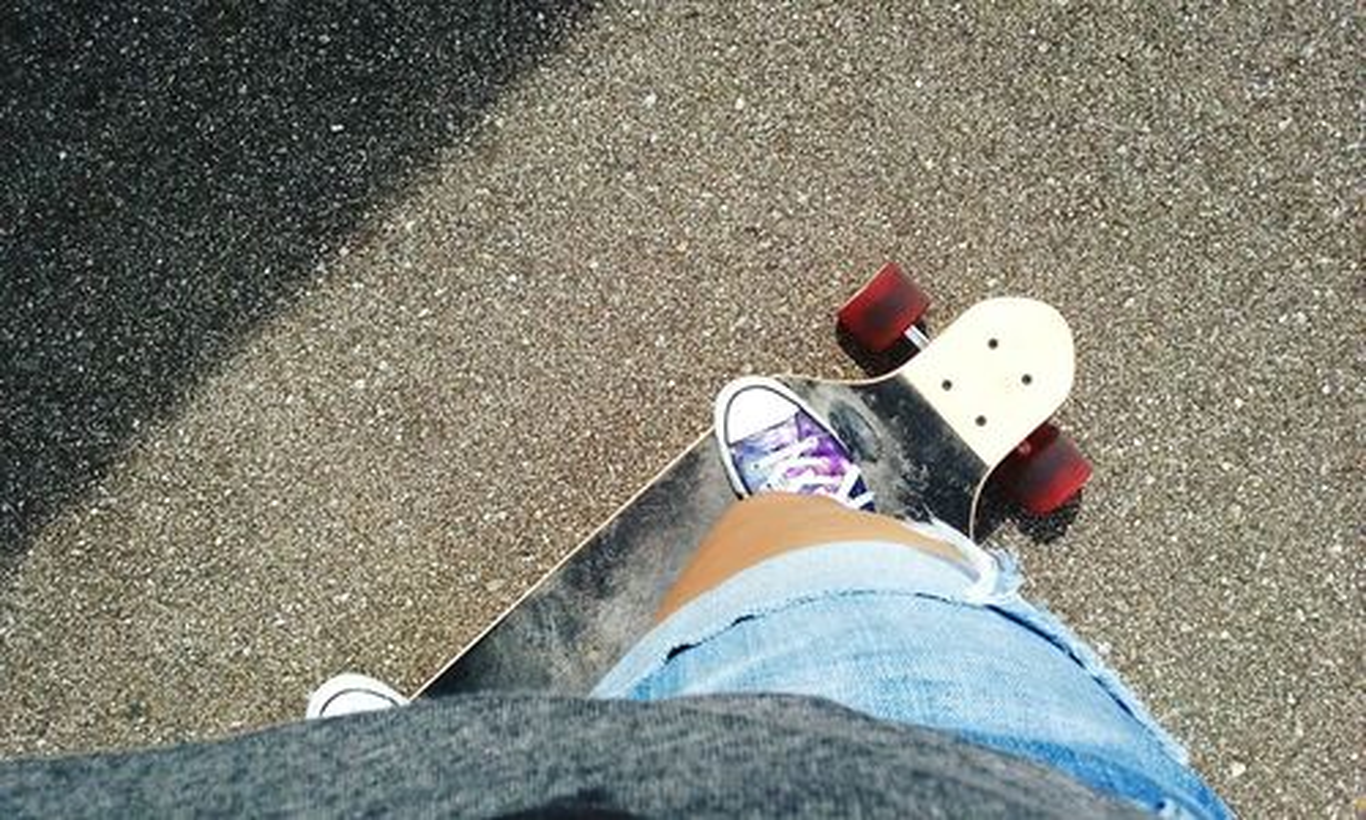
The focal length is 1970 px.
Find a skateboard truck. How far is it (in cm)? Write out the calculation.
Location: (1031, 457)
Edge pixels: (861, 288), (1072, 498)
Size in pixels = √((1072 − 861)² + (498 − 288)²) = 298 px
Real size ≈ 24.2 cm
Depth = focal length × real size ÷ size in pixels = 1970 × 24.2 ÷ 298 = 160.0 cm
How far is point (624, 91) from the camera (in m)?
1.656
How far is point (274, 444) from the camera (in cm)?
163.4
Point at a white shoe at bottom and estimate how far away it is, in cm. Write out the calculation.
Location: (351, 695)
Edge pixels: (310, 701), (405, 698)
Size in pixels = √((405 − 310)² + (701 − 698)²) = 95 px
Real size ≈ 7.7 cm
Depth = focal length × real size ÷ size in pixels = 1970 × 7.7 ÷ 95 = 159.7 cm
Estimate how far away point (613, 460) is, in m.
1.637
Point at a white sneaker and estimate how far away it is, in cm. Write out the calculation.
Location: (782, 446)
Edge pixels: (717, 400), (872, 507)
Size in pixels = √((872 − 717)² + (507 − 400)²) = 188 px
Real size ≈ 15.5 cm
Depth = focal length × real size ÷ size in pixels = 1970 × 15.5 ÷ 188 = 162.4 cm
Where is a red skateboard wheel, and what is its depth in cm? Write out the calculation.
Location: (883, 310)
Edge pixels: (853, 337), (913, 280)
Size in pixels = √((913 − 853)² + (337 − 280)²) = 83 px
Real size ≈ 6.8 cm
Depth = focal length × real size ÷ size in pixels = 1970 × 6.8 ÷ 83 = 161.4 cm
